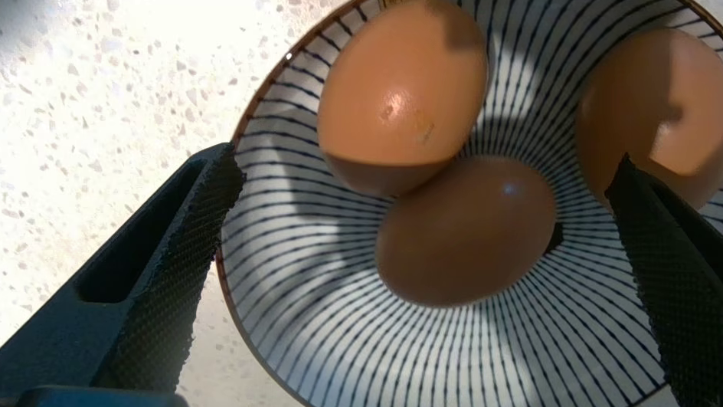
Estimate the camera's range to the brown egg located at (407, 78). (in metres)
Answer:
0.12 metres.
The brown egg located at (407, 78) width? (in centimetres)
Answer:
4 centimetres.
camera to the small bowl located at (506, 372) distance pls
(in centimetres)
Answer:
21 centimetres.
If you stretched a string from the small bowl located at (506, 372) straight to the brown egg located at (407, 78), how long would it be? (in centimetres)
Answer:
14 centimetres.
